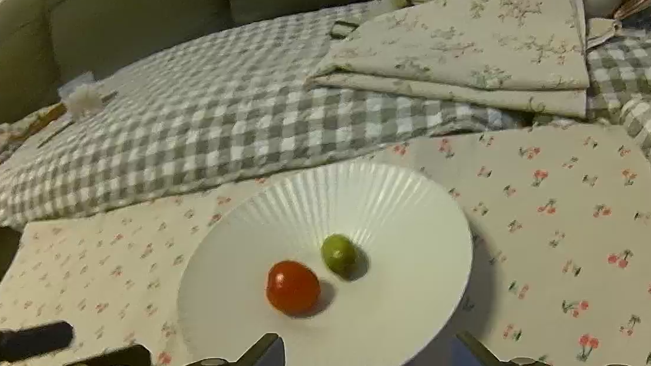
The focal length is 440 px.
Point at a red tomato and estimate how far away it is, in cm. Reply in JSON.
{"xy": [294, 287], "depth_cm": 30.1}
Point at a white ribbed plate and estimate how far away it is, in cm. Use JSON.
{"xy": [378, 319], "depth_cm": 28.4}
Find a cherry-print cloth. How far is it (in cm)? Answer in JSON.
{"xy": [587, 274], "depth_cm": 26.6}
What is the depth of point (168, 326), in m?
0.34
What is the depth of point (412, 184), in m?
0.33
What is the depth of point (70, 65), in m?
0.94
